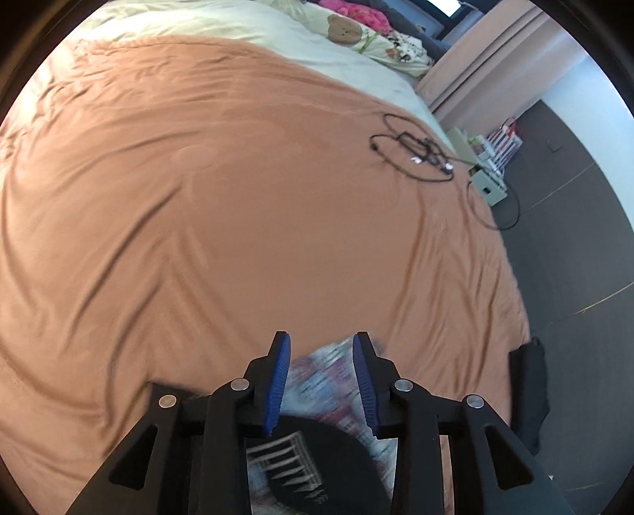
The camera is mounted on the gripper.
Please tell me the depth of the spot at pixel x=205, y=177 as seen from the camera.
23.6 cm
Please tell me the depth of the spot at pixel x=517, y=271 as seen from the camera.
105.9 cm
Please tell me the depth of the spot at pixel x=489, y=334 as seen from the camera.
37.1 cm
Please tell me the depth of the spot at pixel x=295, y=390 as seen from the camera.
18.5 cm
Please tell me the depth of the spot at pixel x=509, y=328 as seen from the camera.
42.7 cm
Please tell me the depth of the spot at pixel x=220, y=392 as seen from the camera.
7.0 cm
